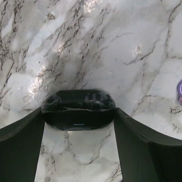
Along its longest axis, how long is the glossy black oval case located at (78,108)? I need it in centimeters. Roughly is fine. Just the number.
6
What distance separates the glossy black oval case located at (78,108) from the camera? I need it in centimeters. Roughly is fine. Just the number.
12
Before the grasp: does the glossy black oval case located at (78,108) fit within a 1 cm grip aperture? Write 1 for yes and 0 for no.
0
